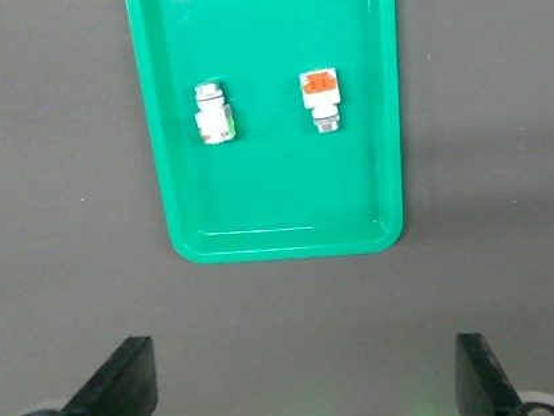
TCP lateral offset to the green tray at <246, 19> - Left by 8.8 cm
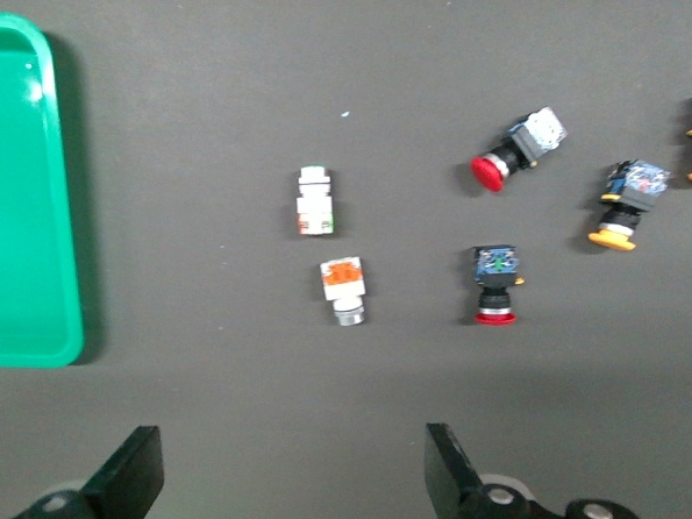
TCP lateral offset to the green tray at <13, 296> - Left by 31.8 cm
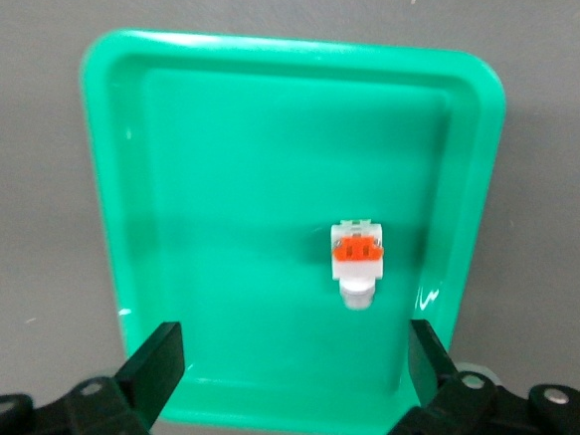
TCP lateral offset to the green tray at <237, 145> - Left by 5.0 cm
